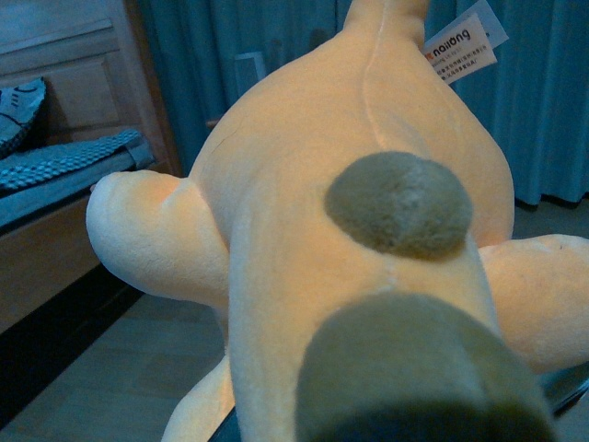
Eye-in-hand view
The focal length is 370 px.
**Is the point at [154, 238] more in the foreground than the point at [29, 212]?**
yes

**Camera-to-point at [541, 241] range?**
4.5 in

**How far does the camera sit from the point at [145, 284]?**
4.5 in

